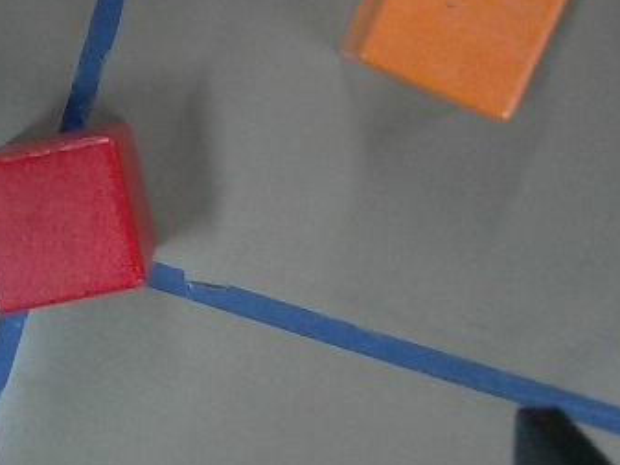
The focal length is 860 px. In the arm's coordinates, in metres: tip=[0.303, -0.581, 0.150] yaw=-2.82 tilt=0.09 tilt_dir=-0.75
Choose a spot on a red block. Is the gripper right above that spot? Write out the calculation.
Red block: at (57, 204)
Going straight down, the gripper lands at: (238, 268)
Offset right in the image ≈ -0.055 m
Offset up in the image ≈ 0.031 m
Image right, in the arm's axes = (cos(yaw), sin(yaw)) = (cos(-2.82), sin(-2.82)) = (-0.949, -0.316)
Image up, in the arm's axes = (-sin(yaw), cos(yaw)) = (0.316, -0.949)
Move = offset right × image right + offset up × image up = -0.055 × (-0.949, -0.316) + 0.031 × (0.316, -0.949) = (0.062, -0.012) m
Target = tip + move = (0.303, -0.581) + (0.062, -0.012) = (0.365, -0.593) m
Length of the move = √(0.062² + (-0.012)²) = 0.063 m
Lined up (within 0.02 m)? 0.063 ≥ 0.02, so no
